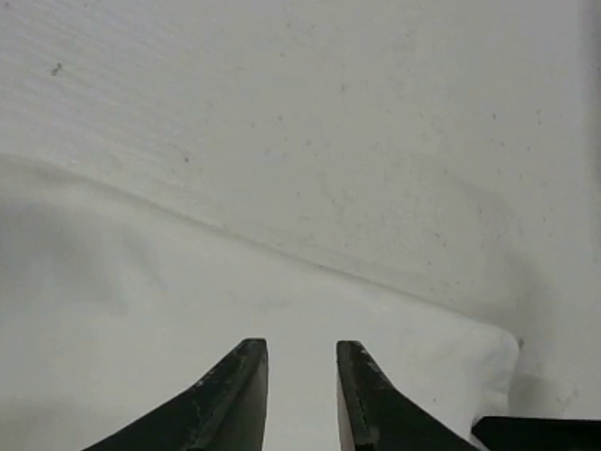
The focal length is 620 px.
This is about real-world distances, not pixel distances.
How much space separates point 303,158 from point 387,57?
100mm

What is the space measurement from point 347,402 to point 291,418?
16.1 centimetres

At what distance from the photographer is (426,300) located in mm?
341

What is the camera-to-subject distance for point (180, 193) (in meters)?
0.24

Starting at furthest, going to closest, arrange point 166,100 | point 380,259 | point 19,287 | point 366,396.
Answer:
point 380,259 → point 166,100 → point 19,287 → point 366,396

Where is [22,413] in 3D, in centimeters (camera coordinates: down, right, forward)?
(5.7, -8.4, 18.3)

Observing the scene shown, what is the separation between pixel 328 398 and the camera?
0.898 ft

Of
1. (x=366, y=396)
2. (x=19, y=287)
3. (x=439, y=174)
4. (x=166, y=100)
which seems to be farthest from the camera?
(x=439, y=174)

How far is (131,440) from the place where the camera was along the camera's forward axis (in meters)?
0.08

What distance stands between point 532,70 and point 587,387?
0.26 meters

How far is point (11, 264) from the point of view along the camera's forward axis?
7.46 inches

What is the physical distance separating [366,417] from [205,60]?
0.20 metres

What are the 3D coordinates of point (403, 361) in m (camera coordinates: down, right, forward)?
(0.072, 0.054, 0.316)

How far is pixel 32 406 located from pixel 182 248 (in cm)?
7.7

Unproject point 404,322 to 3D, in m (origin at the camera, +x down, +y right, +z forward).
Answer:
(0.052, 0.055, 0.323)

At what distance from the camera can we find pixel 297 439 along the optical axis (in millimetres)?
256

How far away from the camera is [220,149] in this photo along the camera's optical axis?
25.5cm

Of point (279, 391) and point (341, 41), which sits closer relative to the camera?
point (279, 391)

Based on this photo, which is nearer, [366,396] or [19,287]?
[366,396]

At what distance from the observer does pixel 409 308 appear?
327mm

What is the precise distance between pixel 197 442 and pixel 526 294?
0.39m

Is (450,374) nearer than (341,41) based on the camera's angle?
No

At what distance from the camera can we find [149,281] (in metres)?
0.22
